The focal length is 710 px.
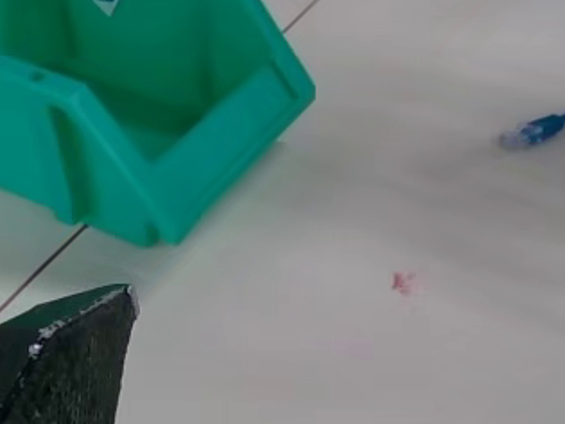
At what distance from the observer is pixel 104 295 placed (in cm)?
9.1

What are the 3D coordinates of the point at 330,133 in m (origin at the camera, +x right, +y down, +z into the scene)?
(0.024, -0.038, 0.346)

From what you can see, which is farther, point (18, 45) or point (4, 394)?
point (18, 45)

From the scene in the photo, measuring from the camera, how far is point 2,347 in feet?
0.240

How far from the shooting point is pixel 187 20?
33.8 cm

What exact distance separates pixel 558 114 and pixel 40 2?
0.879 feet

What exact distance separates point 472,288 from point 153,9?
0.197m

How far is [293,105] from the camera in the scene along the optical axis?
12.72 inches

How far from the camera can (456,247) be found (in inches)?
11.44

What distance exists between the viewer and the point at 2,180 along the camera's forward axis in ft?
1.033

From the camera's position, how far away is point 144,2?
34.5cm

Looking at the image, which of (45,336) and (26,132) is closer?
(45,336)

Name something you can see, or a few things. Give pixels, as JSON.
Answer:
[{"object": "short blue cable", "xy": [551, 124]}]

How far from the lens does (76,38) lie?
1.236ft

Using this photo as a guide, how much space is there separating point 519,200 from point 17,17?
26.2cm

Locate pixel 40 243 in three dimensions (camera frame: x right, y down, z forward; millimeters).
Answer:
(-101, 13, 300)

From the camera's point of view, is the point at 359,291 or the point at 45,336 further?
the point at 359,291

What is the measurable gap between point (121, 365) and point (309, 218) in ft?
0.705
